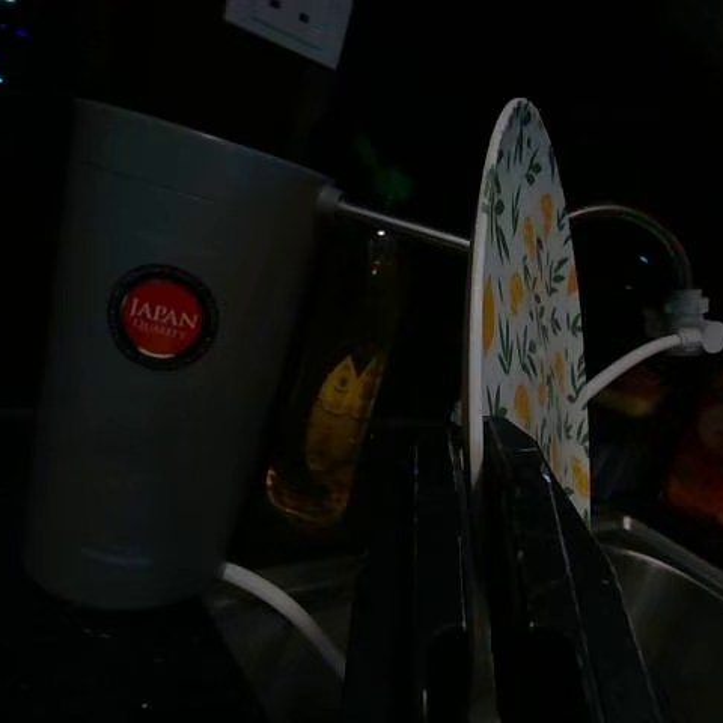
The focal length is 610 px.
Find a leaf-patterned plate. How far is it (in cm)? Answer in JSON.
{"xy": [536, 365], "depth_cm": 18.6}
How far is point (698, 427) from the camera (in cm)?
71.2
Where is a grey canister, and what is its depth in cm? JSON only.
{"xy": [189, 226], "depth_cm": 26.6}
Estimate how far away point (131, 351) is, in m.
0.275
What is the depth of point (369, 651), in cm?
6.4
